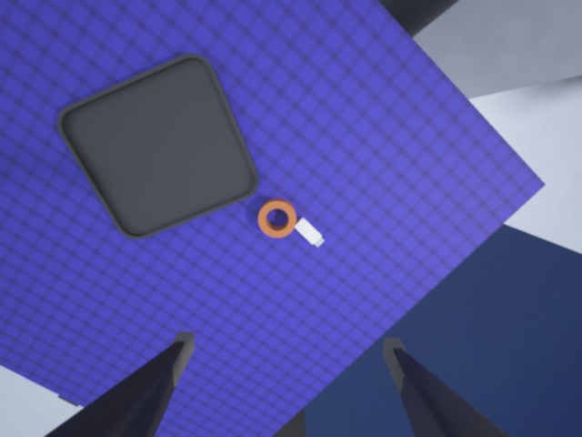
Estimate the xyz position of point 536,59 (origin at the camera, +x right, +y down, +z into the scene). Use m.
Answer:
(0.471, -0.305, 0.513)

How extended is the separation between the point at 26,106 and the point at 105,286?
0.850 feet

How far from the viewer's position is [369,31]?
0.320 meters

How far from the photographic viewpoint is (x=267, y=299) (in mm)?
422

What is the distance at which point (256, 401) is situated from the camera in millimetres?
481

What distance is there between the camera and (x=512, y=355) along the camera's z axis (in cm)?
49.5

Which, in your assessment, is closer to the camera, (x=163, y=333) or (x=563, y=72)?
(x=163, y=333)

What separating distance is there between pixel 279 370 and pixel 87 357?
0.322 m

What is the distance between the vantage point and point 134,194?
1.202ft

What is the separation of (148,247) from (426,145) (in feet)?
1.373

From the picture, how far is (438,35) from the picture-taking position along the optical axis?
641 mm

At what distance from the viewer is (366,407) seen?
67.1cm

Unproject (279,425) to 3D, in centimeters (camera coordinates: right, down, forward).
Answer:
(-2.1, 38.8, 50.0)

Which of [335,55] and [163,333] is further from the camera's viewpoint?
[163,333]

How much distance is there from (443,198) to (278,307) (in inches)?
11.66

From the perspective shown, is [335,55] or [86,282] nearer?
[335,55]

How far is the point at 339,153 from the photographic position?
360 millimetres
